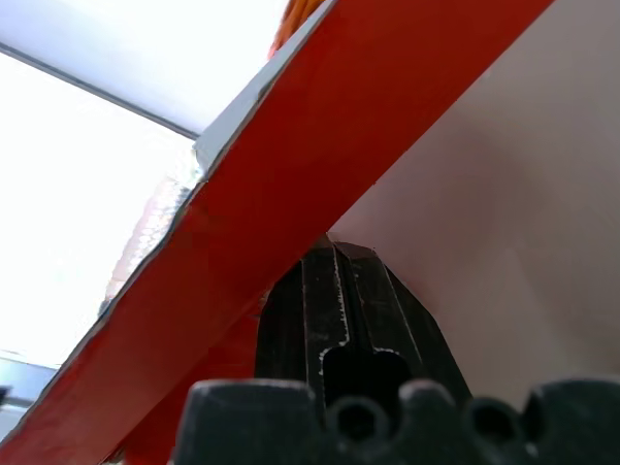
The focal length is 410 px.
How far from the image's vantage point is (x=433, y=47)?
0.216 ft

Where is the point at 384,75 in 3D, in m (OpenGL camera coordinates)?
(0.012, 0.025, -0.066)

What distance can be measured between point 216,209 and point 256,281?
1.6 centimetres

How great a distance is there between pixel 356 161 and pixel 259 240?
2.1cm

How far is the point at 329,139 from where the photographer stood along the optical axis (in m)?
0.065

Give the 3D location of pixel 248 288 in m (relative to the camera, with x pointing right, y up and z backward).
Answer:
(-0.011, -0.010, -0.074)

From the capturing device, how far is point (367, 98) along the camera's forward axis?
0.216ft

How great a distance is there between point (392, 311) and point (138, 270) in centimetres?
4.4

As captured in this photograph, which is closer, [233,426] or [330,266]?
[233,426]

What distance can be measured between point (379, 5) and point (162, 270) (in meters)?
0.055

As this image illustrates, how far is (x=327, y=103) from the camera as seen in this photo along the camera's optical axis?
0.064 metres

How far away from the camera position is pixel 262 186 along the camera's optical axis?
65 millimetres

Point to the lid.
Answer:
(318,181)

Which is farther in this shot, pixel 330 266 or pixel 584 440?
pixel 330 266

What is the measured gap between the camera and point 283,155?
0.211 feet

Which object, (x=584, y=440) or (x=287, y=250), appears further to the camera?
(x=287, y=250)

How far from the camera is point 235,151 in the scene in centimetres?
6.4

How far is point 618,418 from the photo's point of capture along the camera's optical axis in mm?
50
